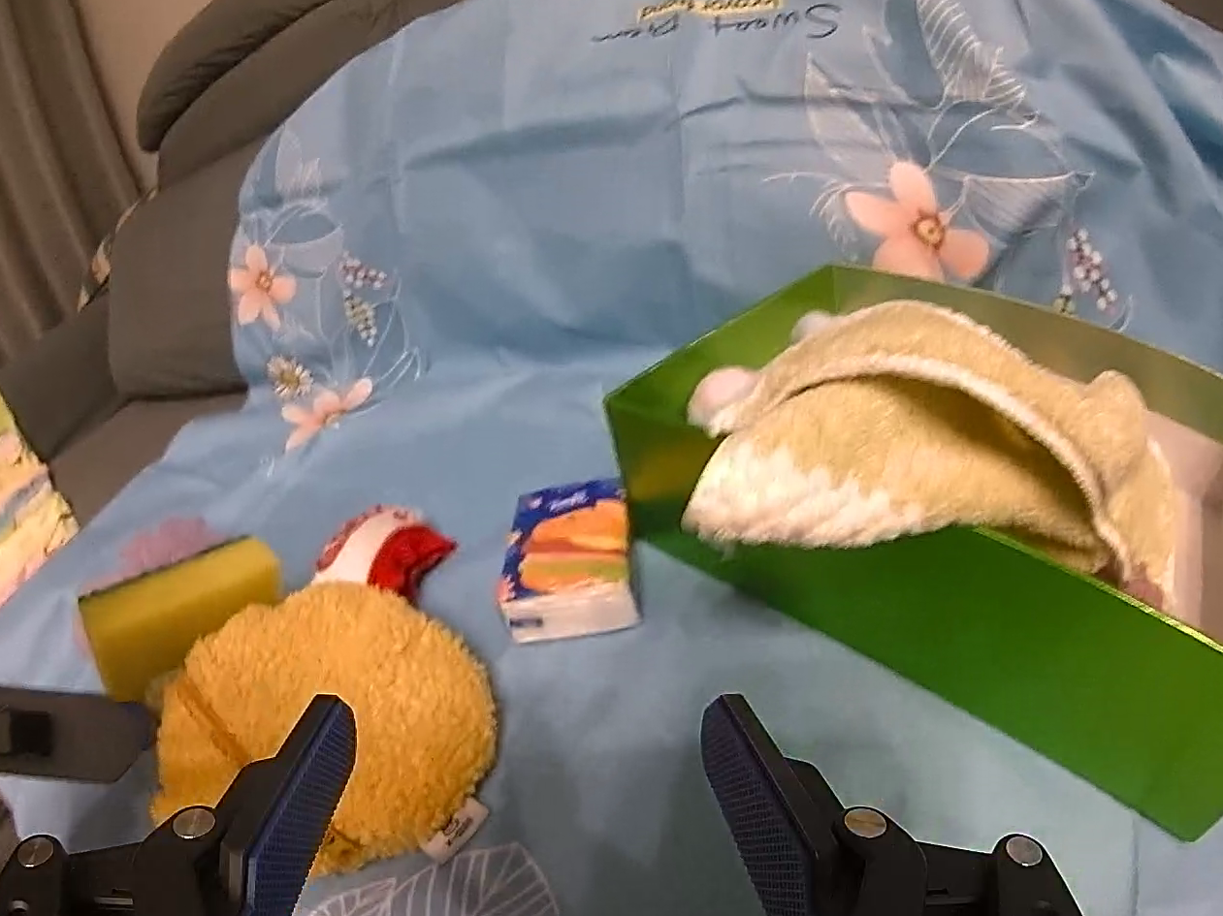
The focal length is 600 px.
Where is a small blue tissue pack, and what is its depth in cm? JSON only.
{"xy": [569, 562], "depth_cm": 22.3}
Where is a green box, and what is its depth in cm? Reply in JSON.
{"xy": [972, 620], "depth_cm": 13.2}
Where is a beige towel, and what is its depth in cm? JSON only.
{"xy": [923, 436], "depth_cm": 11.8}
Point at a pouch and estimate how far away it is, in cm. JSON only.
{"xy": [413, 699], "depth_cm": 19.0}
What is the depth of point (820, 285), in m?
0.284
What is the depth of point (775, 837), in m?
0.076
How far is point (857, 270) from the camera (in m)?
0.274
